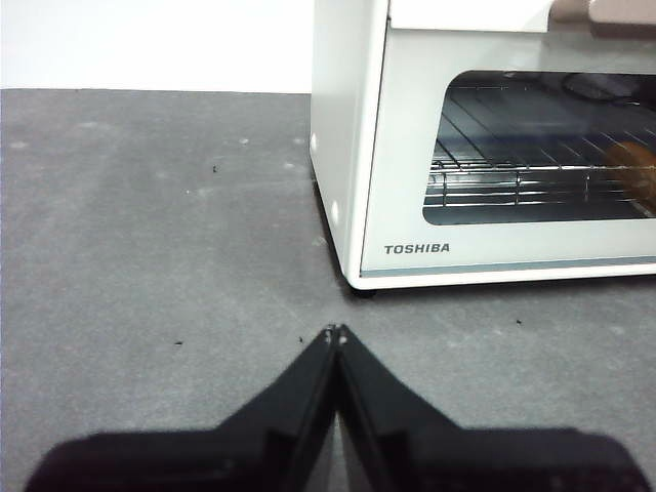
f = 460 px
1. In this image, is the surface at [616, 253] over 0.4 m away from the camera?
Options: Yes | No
No
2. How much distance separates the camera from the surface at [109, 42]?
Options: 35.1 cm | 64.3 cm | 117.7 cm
64.3 cm
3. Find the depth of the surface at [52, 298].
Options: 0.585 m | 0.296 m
0.296 m
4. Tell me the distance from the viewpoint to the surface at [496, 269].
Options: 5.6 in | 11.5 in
11.5 in
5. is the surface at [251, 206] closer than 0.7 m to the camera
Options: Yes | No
Yes
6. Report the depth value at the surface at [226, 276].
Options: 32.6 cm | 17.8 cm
32.6 cm
